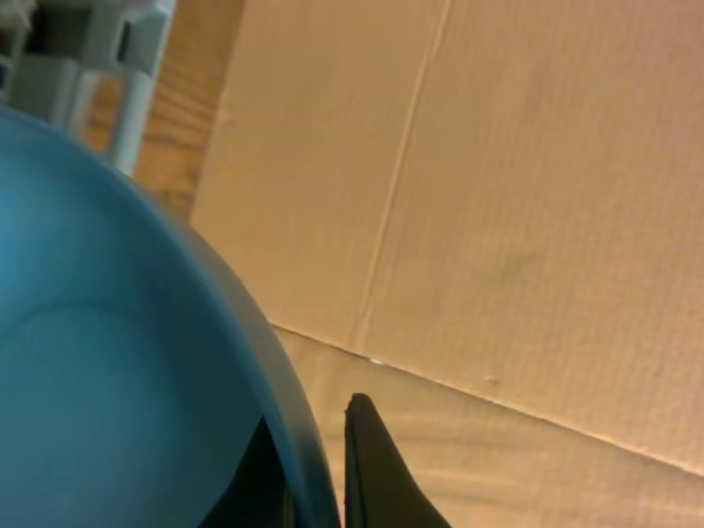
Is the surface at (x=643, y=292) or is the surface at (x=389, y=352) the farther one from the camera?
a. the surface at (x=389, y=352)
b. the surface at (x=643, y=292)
a
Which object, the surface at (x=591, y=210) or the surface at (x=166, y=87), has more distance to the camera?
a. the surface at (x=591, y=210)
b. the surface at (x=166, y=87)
b
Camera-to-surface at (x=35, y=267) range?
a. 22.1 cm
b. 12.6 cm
b
